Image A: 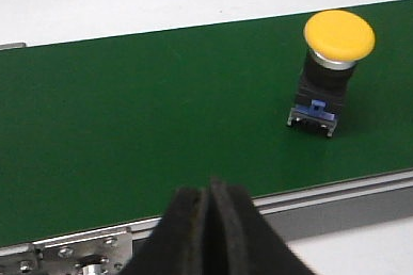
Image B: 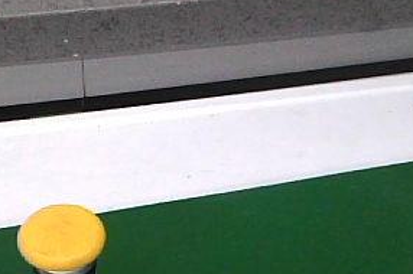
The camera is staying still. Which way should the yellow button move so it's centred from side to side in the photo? right
